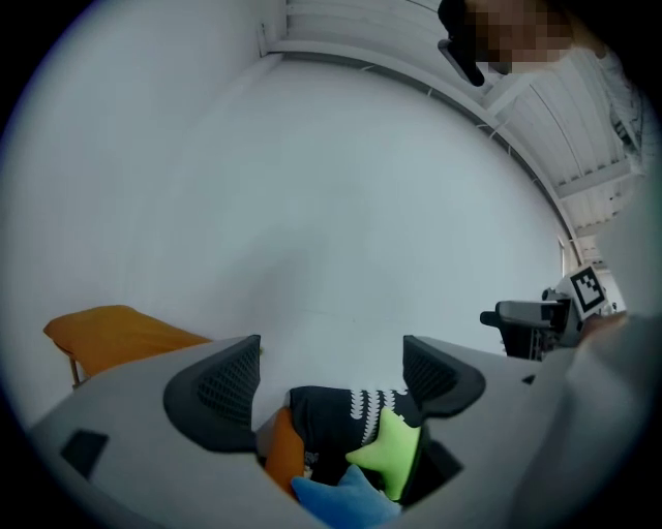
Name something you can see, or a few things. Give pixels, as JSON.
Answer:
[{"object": "green star", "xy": [389, 450]}, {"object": "blue star", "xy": [340, 499]}]

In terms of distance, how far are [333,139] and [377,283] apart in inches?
26.45

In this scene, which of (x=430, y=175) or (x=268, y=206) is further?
(x=430, y=175)

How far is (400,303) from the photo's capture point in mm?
570

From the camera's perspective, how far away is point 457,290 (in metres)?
0.617

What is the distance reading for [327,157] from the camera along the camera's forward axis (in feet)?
1.934

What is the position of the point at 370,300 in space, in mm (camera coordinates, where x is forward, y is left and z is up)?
(555, -128, -119)

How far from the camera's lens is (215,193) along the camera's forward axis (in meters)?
0.500

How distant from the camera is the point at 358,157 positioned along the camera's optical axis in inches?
24.11

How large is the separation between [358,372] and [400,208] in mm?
682

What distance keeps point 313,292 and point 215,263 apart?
0.372 m

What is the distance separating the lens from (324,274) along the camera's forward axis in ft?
1.769

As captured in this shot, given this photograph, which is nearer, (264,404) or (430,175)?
(264,404)

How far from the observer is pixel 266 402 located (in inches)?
17.93

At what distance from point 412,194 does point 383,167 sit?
18.0 cm

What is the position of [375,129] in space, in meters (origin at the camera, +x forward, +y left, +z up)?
(0.652, -0.212, 0.727)

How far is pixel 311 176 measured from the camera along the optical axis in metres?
0.569
